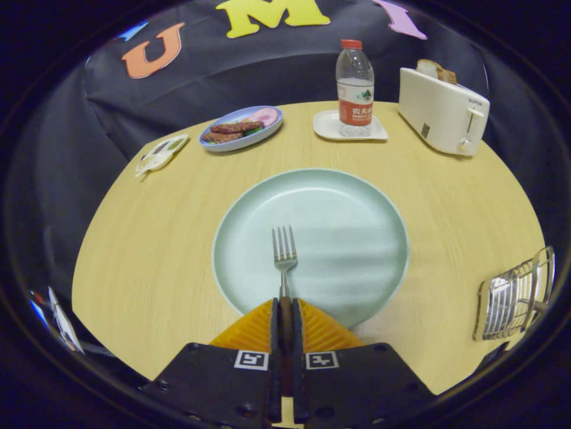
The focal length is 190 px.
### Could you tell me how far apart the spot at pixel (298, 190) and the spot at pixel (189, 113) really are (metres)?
0.684 metres

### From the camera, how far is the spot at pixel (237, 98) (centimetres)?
55.6 centimetres

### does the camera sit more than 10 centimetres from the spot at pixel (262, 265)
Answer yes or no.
Yes

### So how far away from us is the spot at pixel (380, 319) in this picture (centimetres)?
14.2 centimetres

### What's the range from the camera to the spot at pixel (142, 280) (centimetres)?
21.5 centimetres

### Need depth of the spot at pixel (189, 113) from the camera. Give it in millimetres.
594 millimetres

